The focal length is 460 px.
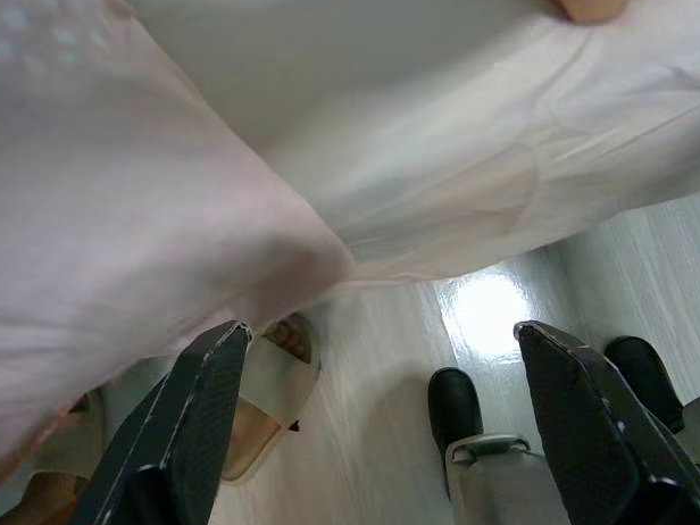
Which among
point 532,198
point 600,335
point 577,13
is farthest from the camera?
point 600,335

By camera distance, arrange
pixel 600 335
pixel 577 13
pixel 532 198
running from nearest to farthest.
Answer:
pixel 577 13
pixel 532 198
pixel 600 335

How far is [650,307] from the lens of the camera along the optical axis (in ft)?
2.07

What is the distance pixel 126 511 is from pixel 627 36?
279 millimetres

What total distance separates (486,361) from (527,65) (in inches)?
19.10

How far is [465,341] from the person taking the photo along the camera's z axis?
2.134ft

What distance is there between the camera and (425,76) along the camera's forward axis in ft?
0.79

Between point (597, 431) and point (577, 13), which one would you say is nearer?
point (597, 431)

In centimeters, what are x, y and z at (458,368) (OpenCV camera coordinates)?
(15.2, 14.9, 65.1)

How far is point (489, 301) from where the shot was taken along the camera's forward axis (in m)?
0.65

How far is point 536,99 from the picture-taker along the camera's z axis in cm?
24.1

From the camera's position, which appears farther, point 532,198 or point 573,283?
point 573,283

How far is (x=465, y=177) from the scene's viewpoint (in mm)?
270

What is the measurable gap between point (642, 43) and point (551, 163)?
0.239 feet

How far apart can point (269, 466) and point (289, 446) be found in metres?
0.04

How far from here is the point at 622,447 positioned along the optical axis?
0.07 metres

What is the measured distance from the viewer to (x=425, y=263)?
1.164ft

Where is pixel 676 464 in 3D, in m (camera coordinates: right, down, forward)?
(0.047, 0.029, 0.067)

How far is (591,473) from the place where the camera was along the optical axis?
0.08 m

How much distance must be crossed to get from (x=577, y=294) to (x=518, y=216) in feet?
1.26

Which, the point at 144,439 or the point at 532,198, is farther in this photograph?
the point at 532,198

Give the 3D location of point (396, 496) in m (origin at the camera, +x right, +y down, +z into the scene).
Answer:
(0.064, 0.324, 0.644)

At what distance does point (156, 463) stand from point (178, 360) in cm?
2.3
